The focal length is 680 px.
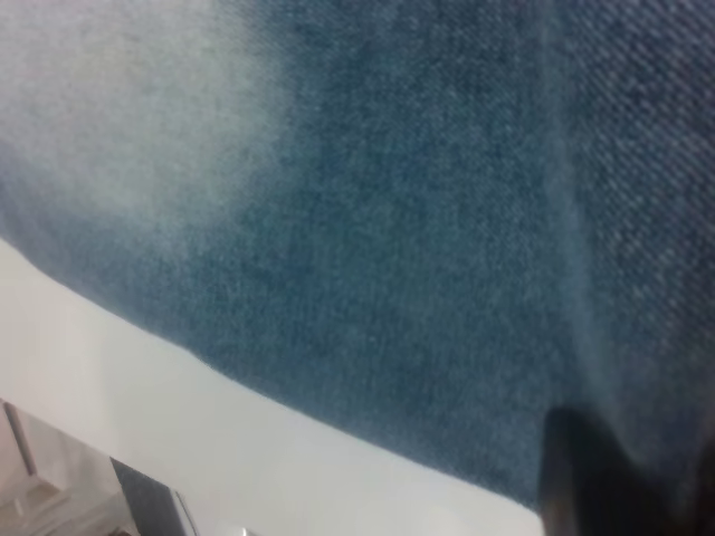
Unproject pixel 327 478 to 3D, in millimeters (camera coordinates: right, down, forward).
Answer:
(-6, 52, 174)

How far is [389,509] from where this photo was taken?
16.2 cm

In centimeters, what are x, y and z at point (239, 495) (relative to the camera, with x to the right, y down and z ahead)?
(-3.4, 6.7, 20.6)

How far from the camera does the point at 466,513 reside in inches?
5.74

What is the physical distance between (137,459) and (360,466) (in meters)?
0.114

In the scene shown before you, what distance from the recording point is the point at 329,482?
6.87 inches

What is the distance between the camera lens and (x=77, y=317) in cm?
23.4

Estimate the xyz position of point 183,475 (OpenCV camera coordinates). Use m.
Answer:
(-0.055, 0.066, 0.225)

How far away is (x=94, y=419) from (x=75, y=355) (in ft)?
0.089

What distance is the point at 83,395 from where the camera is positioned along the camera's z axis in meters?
0.255

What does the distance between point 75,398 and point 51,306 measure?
39mm

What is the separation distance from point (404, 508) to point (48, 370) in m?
0.170

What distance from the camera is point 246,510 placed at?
0.207 meters

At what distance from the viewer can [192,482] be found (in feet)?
0.731

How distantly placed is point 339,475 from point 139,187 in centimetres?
8.6

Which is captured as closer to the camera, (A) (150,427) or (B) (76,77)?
(B) (76,77)

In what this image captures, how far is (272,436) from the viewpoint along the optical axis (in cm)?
18.3

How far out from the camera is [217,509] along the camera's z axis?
0.218 metres
